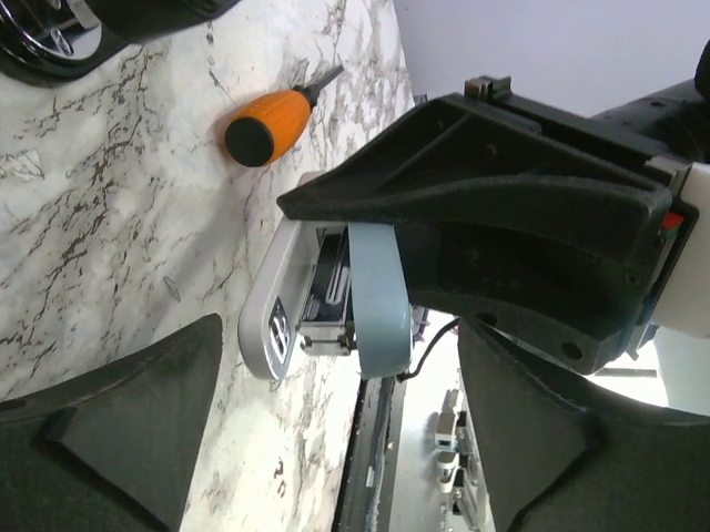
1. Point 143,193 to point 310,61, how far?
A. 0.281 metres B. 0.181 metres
B.
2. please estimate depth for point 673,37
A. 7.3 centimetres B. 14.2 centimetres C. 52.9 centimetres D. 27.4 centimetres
C.
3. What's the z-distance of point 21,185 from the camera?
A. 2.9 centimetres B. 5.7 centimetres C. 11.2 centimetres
C.
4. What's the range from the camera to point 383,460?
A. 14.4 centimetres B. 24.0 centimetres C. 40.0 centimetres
C.
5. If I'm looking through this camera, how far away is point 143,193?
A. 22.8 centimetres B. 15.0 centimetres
B.
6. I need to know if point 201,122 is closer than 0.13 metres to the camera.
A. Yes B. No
B.
